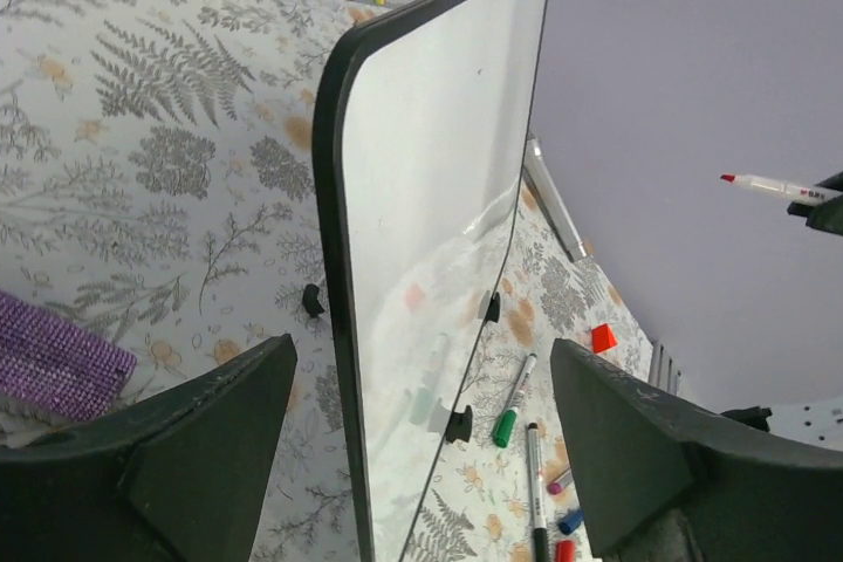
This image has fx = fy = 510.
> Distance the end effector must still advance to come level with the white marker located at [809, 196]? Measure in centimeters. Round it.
13 centimeters
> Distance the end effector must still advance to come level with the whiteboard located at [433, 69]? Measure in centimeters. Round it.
8 centimeters
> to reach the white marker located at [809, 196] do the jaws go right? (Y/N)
Y
